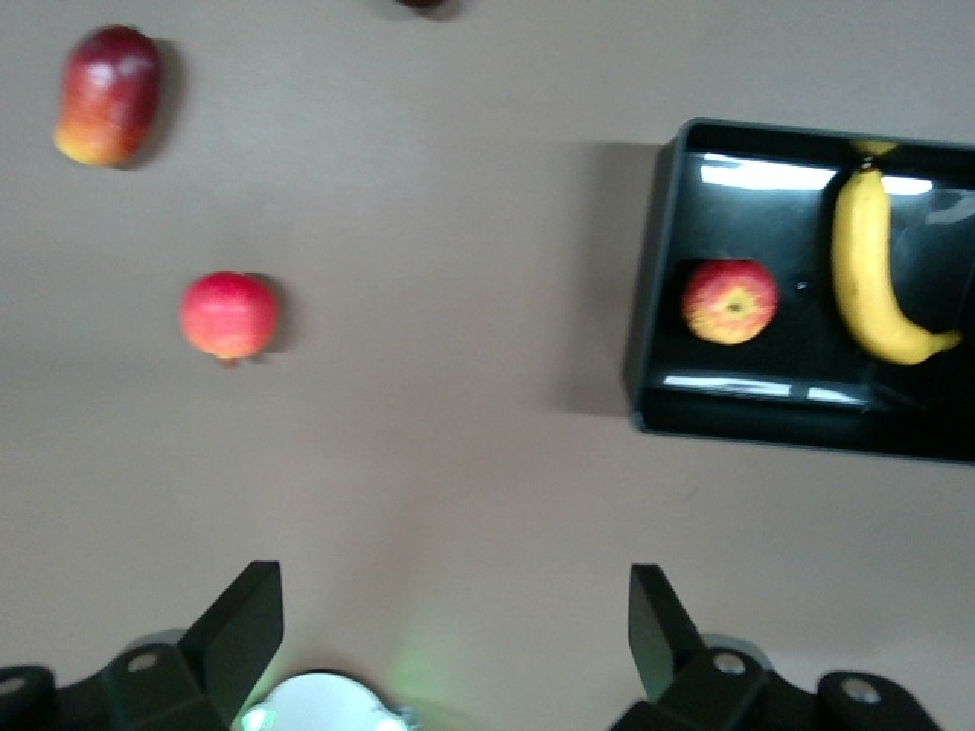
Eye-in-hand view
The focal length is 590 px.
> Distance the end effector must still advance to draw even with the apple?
About 329 mm
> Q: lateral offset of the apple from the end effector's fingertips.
205 mm to the right
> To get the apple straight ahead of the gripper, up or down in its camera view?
Up
